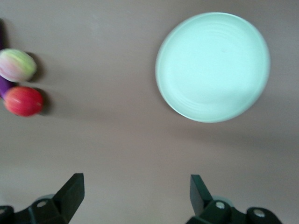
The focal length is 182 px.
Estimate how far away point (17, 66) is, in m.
0.415
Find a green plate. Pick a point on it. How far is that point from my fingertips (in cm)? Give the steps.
Where the fingertips would meet: at (138, 178), depth ≈ 16.4 cm
Green plate: at (213, 67), depth ≈ 39.5 cm
Ahead = object depth − fingertip depth = 39.5 − 16.4 = 23.1 cm
Right of the fingertips ≈ 14.8 cm
Down from the fingertips ≈ -16.0 cm
Distance = √(ahead² + right² + down²) = √(23.1² + 14.8² + (-16.0)²) = 31.8 cm
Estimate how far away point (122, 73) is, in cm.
43.7
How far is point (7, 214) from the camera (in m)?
0.097
